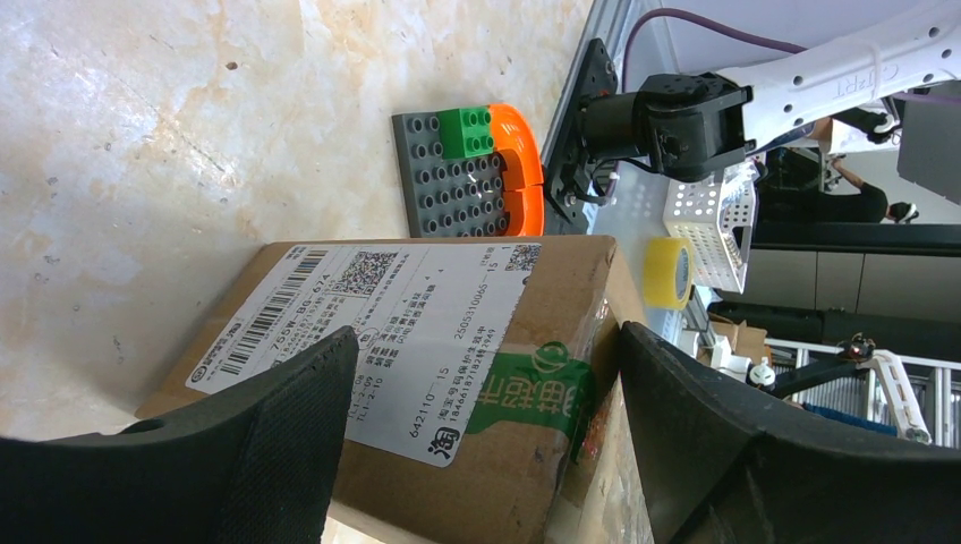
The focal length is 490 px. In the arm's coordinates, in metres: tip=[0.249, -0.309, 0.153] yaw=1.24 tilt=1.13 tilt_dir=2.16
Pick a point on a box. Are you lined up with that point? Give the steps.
Box: pixel (455, 484)
Spot straight below the gripper: (488, 335)
Gap right in the picture ≈ -0.033 m
Gap up in the picture ≈ -0.029 m
Picture right, in the arm's axes = (cos(yaw), sin(yaw)) = (cos(1.24), sin(1.24)) = (0.325, 0.946)
Picture up, in the arm's axes = (-sin(yaw), cos(yaw)) = (-0.946, 0.325)
Move = gap right · picture right + gap up · picture up = -0.033 · (0.325, 0.946) + (-0.029) · (-0.946, 0.325) = (0.017, -0.041) m
Goal = tip + move = (0.249, -0.309) + (0.017, -0.041) = (0.266, -0.350) m
Length of the move = √(0.017² + (-0.041)²) = 0.044 m
Lined up (within 0.02 m)? 0.044 ≥ 0.02, so no
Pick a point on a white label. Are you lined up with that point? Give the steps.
White label: pixel (425, 297)
Spot straight below the gripper: (488, 335)
Gap right in the picture ≈ -0.005 m
Gap up in the picture ≈ 0.010 m
Picture right, in the arm's axes = (cos(yaw), sin(yaw)) = (cos(1.24), sin(1.24)) = (0.325, 0.946)
Picture up, in the arm's axes = (-sin(yaw), cos(yaw)) = (-0.946, 0.325)
Move = gap right · picture right + gap up · picture up = -0.005 · (0.325, 0.946) + 0.010 · (-0.946, 0.325) = (-0.011, -0.001) m
Goal = tip + move = (0.249, -0.309) + (-0.011, -0.001) = (0.238, -0.310) m
Length of the move = √((-0.011)² + (-0.001)²) = 0.011 m
Lined up (within 0.02 m)? 0.011 < 0.02, so yes
